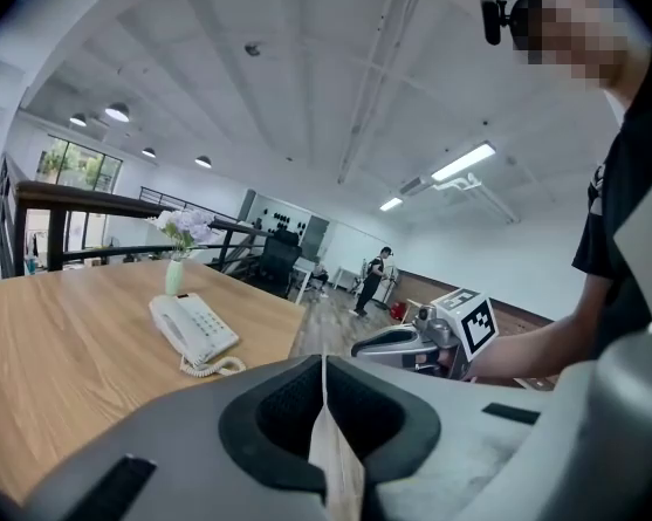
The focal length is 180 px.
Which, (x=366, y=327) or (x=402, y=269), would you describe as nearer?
(x=366, y=327)

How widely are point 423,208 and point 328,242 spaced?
3.061m

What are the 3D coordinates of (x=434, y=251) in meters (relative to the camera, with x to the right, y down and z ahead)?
(2.760, -0.261, 4.093)

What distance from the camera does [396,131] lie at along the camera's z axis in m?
2.569

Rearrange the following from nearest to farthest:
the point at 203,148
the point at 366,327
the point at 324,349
the point at 324,349, the point at 366,327, the point at 203,148

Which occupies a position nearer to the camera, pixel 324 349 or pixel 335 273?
pixel 324 349

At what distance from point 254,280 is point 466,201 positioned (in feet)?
14.598

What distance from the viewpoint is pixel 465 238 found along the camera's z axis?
127.30 inches

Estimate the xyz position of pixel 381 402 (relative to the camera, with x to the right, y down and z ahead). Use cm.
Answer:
(2.2, 5.7, 5.7)

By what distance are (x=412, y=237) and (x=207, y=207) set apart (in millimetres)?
6840

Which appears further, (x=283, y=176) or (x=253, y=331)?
(x=283, y=176)

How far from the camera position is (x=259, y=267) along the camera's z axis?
232.0cm

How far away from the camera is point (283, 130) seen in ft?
12.463

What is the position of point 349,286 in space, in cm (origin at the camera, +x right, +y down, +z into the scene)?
(75.9, 83.3, 564.0)

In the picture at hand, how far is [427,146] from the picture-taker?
2.553 m

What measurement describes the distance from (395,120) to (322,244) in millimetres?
4003

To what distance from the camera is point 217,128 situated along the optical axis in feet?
13.041

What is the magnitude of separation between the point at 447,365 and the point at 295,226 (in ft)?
19.003

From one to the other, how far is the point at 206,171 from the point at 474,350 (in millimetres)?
7224

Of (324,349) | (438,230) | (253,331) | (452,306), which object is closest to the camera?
(452,306)

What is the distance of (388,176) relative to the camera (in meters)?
4.092

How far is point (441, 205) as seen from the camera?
3945 mm

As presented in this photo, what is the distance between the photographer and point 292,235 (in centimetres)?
238.9
